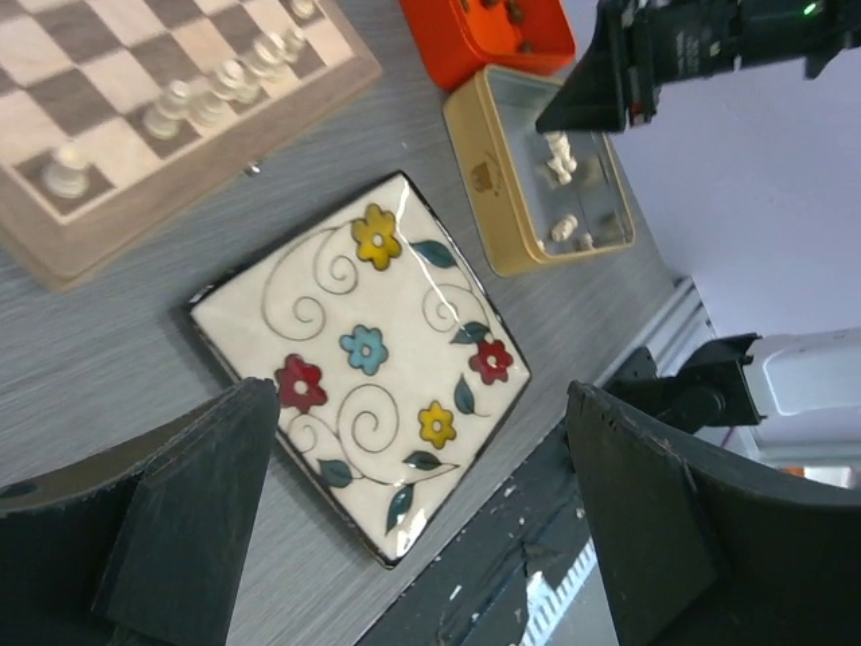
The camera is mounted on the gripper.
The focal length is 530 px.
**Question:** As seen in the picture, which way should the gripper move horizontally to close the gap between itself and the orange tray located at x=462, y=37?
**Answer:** Right.

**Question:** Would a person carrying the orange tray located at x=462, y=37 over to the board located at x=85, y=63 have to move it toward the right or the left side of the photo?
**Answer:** Left.

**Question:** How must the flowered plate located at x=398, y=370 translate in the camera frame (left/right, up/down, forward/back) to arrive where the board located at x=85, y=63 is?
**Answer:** 16.0 cm left, then 17.1 cm up, then 10.7 cm back.

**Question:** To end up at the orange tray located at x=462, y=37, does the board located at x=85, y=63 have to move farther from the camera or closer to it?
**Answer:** Farther.

